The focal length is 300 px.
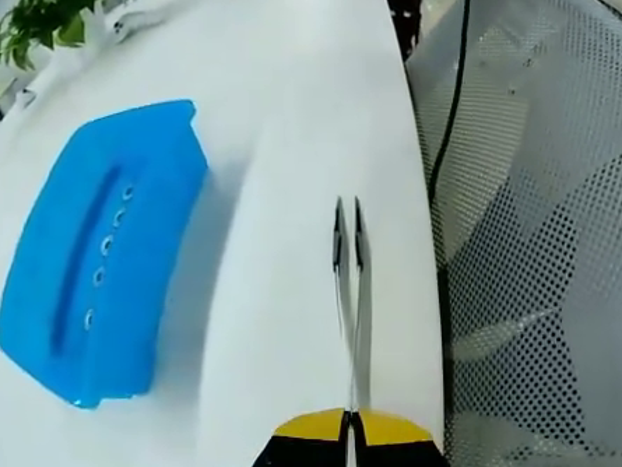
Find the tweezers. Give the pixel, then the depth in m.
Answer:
(361, 252), 0.158 m

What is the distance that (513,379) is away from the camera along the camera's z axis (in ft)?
0.384

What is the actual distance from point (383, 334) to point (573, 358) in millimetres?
106

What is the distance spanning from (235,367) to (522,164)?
0.727 ft

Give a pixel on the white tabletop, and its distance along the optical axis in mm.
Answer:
(283, 84), 240 mm

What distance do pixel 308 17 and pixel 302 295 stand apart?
1.218 feet

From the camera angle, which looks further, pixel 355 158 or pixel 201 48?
pixel 201 48

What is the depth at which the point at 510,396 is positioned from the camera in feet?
0.369

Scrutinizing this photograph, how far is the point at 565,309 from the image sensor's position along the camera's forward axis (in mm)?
113

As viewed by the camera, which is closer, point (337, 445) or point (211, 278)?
point (337, 445)

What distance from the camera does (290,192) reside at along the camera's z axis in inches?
7.12

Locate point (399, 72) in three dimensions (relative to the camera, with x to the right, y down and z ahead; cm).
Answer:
(7.6, -15.6, 24.2)

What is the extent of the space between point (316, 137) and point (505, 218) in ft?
0.464

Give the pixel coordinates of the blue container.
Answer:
(46,320)

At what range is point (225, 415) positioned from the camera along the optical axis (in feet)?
0.405

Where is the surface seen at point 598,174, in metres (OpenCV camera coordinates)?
(0.162, -0.042, 0.108)

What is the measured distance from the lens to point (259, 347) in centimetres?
13.9

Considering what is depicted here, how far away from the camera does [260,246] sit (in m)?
0.165

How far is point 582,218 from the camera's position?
119mm
